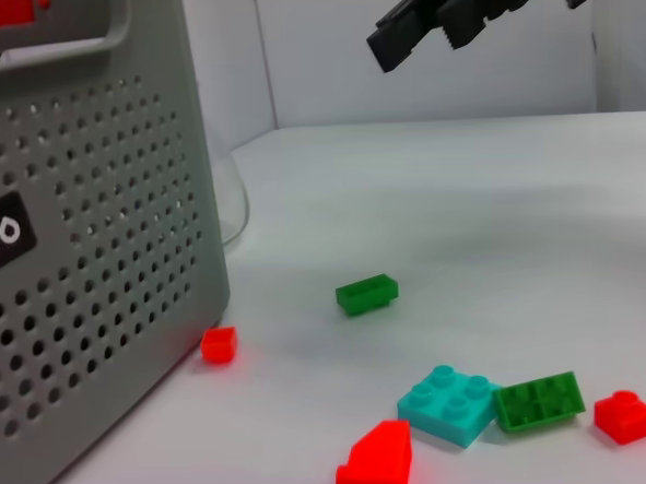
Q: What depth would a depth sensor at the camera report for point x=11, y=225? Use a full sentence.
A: In this image, the depth of point x=11, y=225 is roughly 23 cm.
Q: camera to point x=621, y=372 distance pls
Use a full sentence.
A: From the lens, point x=621, y=372 is about 28 cm away.
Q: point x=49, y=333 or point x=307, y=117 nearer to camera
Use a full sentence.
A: Looking at point x=49, y=333 and point x=307, y=117, the camera sits closer to point x=49, y=333.
